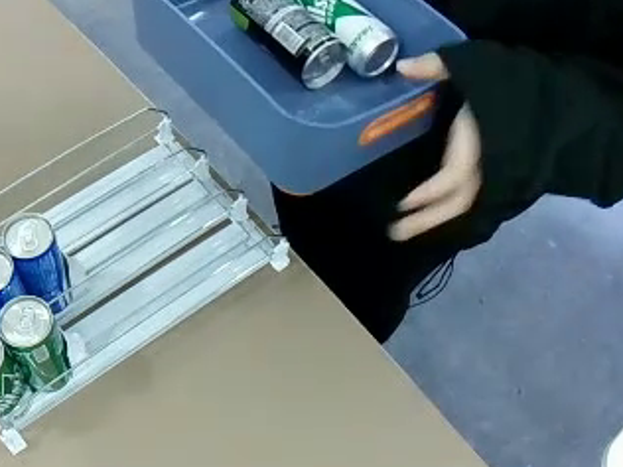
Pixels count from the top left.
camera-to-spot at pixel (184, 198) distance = 0.8 metres
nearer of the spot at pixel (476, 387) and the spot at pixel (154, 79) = The spot at pixel (476, 387)
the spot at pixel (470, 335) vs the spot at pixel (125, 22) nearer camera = The spot at pixel (470, 335)
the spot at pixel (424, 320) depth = 1.9 metres
